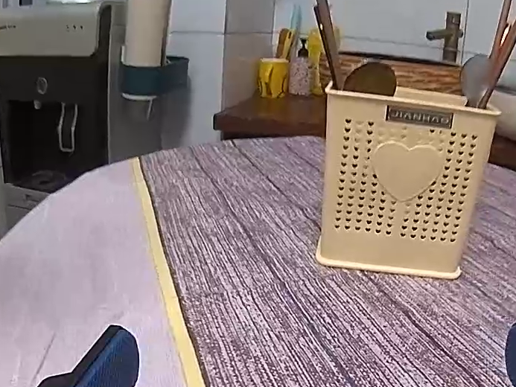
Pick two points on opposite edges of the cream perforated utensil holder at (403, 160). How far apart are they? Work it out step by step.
Actual size: about 12.8 cm
Edge pixels: (324, 172), (478, 189)
Size in the image = sqrt((478 - 324)^2 + (189 - 172)^2) = 155 px
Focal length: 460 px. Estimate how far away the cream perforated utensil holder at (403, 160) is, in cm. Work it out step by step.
Distance = focal length * actual size / size in the image = 460 * 12.8 / 155 = 38.0 cm
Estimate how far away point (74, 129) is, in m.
0.837
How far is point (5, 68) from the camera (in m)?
0.794
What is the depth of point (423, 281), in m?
0.385
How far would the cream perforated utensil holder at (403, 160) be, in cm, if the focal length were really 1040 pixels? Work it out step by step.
Distance = focal length * actual size / size in the image = 1040 * 12.8 / 155 = 85.9 cm
